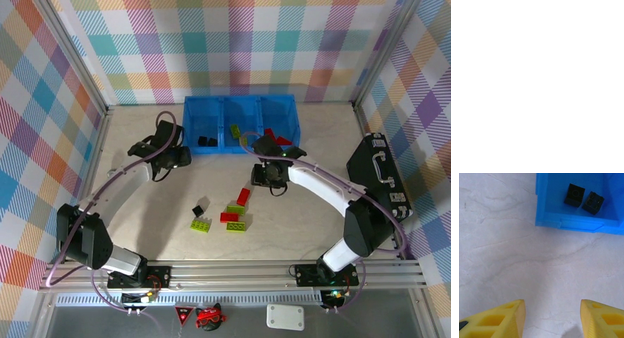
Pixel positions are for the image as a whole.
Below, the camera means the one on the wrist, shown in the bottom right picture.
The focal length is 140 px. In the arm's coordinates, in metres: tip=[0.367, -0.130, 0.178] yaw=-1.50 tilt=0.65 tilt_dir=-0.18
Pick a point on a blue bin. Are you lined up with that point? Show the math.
Blue bin: pixel (581, 224)
Where the gripper would land if lowered straight down: (536, 289)
Gap right in the image ≈ 0.071 m
Gap up in the image ≈ 0.109 m
Image right, in the arm's axes = (cos(yaw), sin(yaw)) = (cos(-1.50), sin(-1.50)) = (0.071, -0.997)
Image up, in the arm's axes = (-sin(yaw), cos(yaw)) = (0.997, 0.071)
Move = gap right * image right + gap up * image up = 0.071 * (0.071, -0.997) + 0.109 * (0.997, 0.071) = (0.114, -0.063) m
New position = tip + move = (0.367, -0.130) + (0.114, -0.063) = (0.481, -0.193) m
Distance to move = sqrt(0.114^2 + (-0.063)^2) = 0.130 m
Lined up (within 0.02 m)? 0.130 >= 0.02, so no
